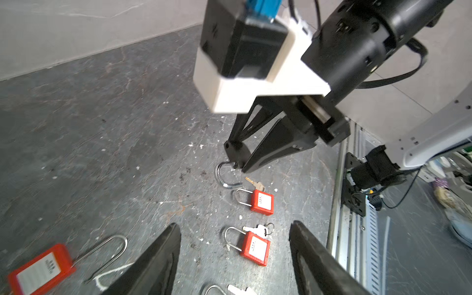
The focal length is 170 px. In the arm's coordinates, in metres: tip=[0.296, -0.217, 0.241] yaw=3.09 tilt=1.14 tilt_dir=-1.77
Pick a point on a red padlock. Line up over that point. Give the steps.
Red padlock: pixel (40, 268)
Where the gripper would land: (191, 261)
Gap right in the picture ≈ -0.178 m
Gap up in the picture ≈ -0.008 m
Picture right, in the arm's axes = (cos(yaw), sin(yaw)) = (cos(3.09), sin(3.09)) = (-0.999, 0.052)
Picture up, in the arm's axes = (-sin(yaw), cos(yaw)) = (-0.052, -0.999)
Move = gap right × picture right + gap up × picture up = -0.178 × (-0.999, 0.052) + (-0.008) × (-0.052, -0.999) = (0.178, -0.001) m
Target = tip + move = (0.296, -0.217) + (0.178, -0.001) = (0.474, -0.218) m
Distance to move = √(0.178² + (-0.001)²) = 0.178 m
Lined up already (within 0.02 m)? 0.178 ≥ 0.02, so no
